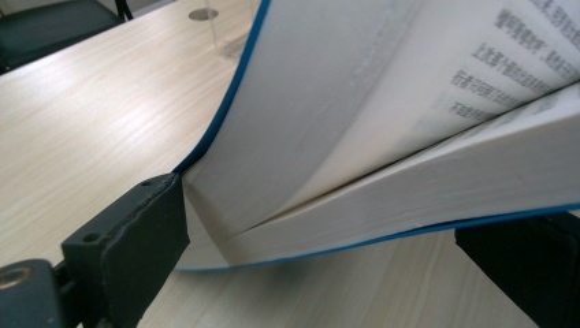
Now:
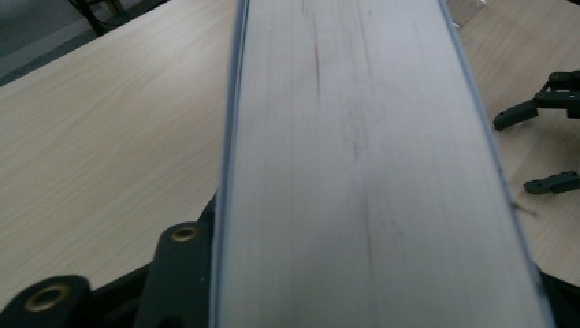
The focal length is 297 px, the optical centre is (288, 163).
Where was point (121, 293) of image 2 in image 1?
on the gripper
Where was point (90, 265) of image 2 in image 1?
out of view
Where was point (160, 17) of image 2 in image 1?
[56, 60]
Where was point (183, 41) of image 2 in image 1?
[78, 77]
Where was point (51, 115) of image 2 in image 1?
out of view
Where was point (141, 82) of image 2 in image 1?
[19, 119]
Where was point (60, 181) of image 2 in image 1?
out of view
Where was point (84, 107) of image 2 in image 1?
out of view
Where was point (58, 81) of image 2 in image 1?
out of view
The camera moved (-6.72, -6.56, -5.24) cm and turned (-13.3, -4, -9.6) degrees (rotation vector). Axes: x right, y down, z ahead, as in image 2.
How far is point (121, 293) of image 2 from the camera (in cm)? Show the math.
Same point in image 1: it moves with the camera, so can't triangulate
Estimated depth ~ 6.6 cm
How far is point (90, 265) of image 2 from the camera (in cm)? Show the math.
Same point in image 1: out of view, so can't triangulate
Estimated depth ~ 25.8 cm
